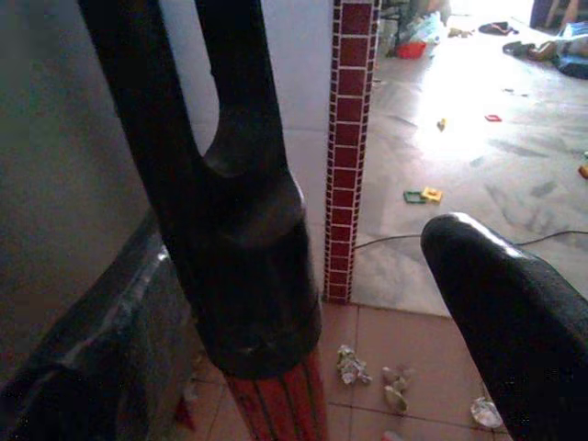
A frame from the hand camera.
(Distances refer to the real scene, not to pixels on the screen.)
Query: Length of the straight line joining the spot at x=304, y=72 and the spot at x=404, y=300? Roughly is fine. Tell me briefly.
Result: Estimated: 66 cm.
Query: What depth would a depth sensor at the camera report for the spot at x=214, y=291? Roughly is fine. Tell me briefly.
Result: About 7 cm from the camera.
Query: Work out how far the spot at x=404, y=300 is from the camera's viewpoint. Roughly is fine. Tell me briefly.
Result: 102 cm.
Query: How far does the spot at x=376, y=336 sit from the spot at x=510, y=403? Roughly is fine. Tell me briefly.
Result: Best guess: 92 cm.
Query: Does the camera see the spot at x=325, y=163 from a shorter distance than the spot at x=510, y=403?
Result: No
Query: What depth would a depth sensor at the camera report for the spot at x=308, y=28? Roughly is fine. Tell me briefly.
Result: The camera is 64 cm from the spot at x=308, y=28.
